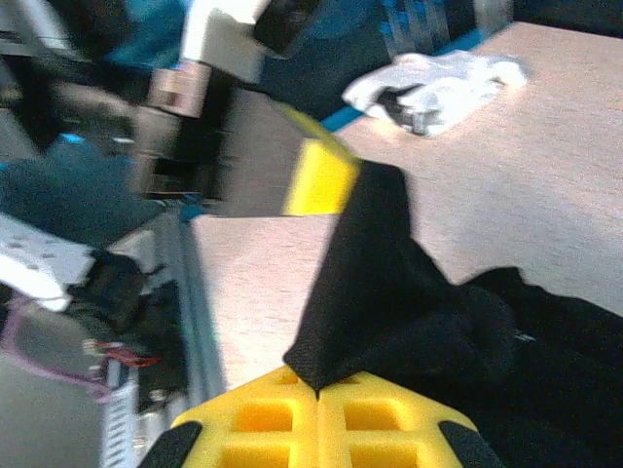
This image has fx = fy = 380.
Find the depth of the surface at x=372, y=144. Roughly 62.2 cm.
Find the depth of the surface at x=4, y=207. Roughly 65.0 cm.
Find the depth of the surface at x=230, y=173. Roughly 17.8 cm.
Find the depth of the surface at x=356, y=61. Roughly 71.5 cm.
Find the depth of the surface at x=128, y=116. Roughly 19.7 cm.
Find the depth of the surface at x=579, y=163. Roughly 43.1 cm.
